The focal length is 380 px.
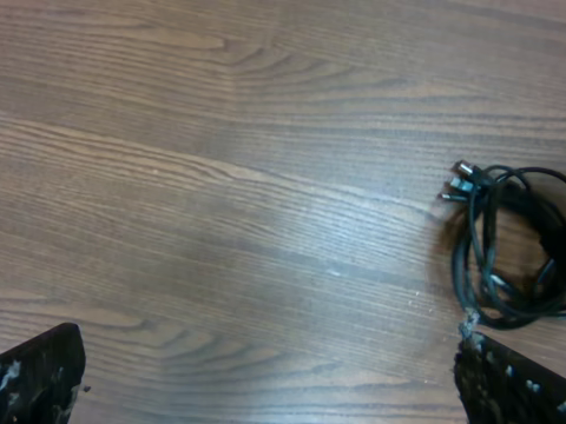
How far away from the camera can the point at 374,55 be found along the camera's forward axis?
384 millimetres

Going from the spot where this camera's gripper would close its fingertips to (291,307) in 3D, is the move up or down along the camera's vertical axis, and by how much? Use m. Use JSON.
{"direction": "down", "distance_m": 0.055}

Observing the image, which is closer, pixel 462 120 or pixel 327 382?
pixel 327 382

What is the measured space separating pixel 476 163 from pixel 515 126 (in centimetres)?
5.5

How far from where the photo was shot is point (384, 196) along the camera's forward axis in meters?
0.369

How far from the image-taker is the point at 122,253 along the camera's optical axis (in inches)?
14.16

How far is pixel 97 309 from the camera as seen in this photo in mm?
354

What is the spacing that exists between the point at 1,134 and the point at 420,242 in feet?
1.382

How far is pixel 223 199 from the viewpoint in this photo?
0.366m

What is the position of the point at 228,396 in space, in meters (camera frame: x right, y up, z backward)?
(-0.050, -0.169, -0.348)

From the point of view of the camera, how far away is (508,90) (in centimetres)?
38.3

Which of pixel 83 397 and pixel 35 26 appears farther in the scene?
pixel 35 26

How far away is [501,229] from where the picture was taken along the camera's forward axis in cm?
36.7

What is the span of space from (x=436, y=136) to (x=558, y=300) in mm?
189

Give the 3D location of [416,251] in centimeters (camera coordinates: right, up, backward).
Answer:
(12.6, -3.7, -36.4)

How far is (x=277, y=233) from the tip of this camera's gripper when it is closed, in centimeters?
26.9

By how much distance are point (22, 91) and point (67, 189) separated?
0.112 metres

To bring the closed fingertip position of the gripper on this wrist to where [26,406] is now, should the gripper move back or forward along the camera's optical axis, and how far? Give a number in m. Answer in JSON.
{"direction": "back", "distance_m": 0.020}

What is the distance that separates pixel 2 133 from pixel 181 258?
21.8cm

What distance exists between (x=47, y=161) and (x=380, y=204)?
325 mm

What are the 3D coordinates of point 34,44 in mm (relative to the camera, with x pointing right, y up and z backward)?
(-252, 170, -380)

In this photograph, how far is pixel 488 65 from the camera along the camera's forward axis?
385 millimetres

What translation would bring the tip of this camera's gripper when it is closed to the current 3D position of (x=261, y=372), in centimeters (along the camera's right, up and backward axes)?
(-1.7, -11.4, -25.5)

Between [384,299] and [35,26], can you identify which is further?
[35,26]

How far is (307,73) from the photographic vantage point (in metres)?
0.381
